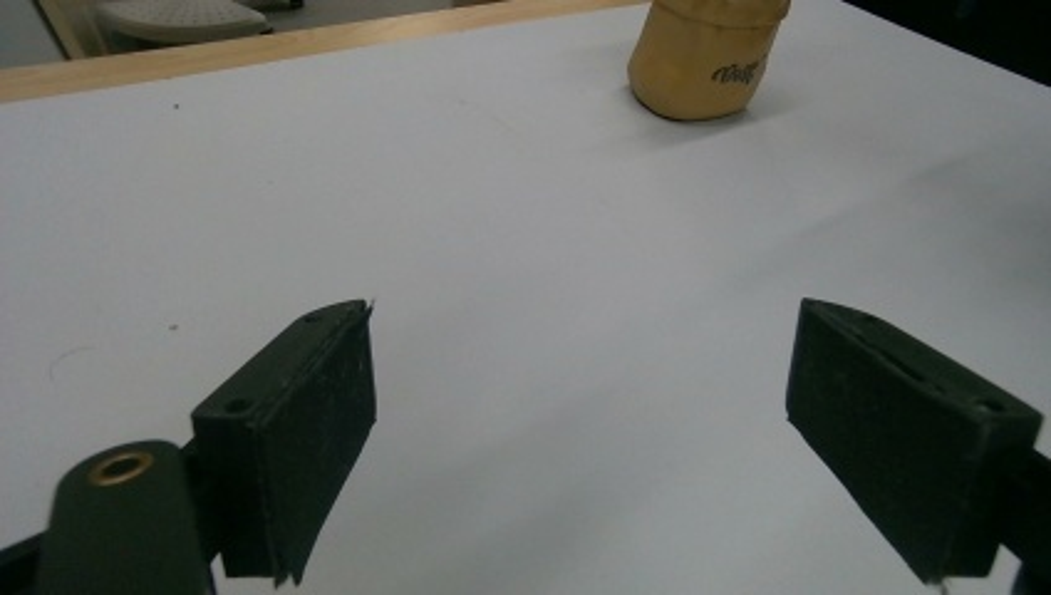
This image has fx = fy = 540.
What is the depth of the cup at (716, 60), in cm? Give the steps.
Real size ~ 8.2 cm
Opposite edges: (630, 60), (767, 60)
Size in the image = 767 - 630 = 137 px
Depth = focal length * real size / size in the image = 540 * 8.2 / 137 = 32.3 cm
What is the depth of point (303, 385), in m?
0.072
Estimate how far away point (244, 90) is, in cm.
32.5
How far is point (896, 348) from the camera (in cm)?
7.8
